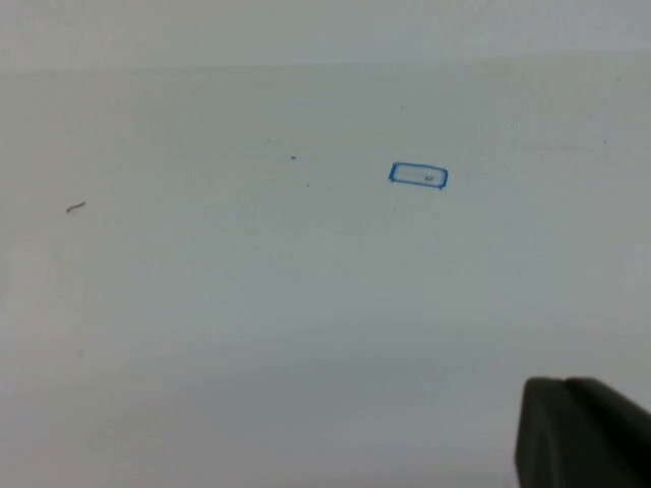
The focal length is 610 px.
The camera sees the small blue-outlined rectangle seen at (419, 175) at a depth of 42 centimetres.
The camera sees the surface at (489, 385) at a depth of 30 centimetres.
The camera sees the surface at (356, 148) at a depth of 44 centimetres.
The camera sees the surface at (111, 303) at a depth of 33 centimetres.
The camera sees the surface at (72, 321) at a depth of 32 centimetres.
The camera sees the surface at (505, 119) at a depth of 48 centimetres.
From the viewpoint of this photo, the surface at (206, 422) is 28 centimetres away.
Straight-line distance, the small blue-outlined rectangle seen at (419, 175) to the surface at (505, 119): 10 centimetres.
